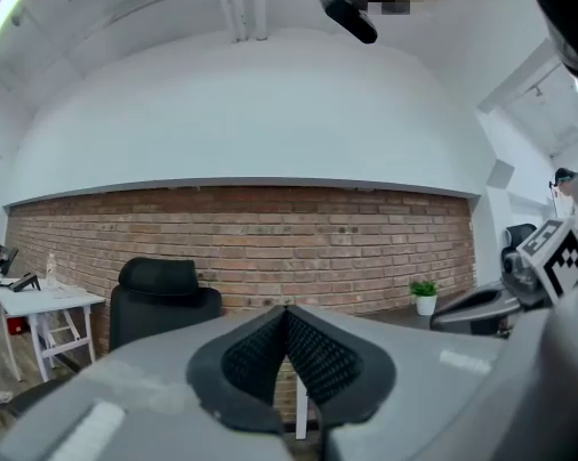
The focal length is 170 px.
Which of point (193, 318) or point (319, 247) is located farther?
point (319, 247)

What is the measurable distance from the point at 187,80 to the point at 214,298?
1348mm

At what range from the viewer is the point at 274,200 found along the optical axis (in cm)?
85.9

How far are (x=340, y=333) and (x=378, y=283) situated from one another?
0.906 m

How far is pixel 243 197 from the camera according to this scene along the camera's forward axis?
0.848 m

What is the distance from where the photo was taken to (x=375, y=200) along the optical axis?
2.964 ft

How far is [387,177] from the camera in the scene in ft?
2.565

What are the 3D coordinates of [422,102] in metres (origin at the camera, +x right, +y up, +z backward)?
(1.029, 0.942, -0.920)

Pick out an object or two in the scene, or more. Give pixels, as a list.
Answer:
- fluorescent tube light (1, 15)

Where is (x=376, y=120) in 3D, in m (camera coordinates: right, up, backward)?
(0.519, 0.630, -0.833)

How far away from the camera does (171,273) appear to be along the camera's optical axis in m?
0.603

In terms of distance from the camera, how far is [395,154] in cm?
80.7

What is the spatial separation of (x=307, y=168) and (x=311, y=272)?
19.25 inches

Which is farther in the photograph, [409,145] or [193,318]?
[409,145]

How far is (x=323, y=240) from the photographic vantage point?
33.37 inches

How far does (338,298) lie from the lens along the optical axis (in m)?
0.810

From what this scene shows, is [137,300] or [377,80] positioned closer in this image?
[137,300]

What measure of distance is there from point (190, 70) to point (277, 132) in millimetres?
912
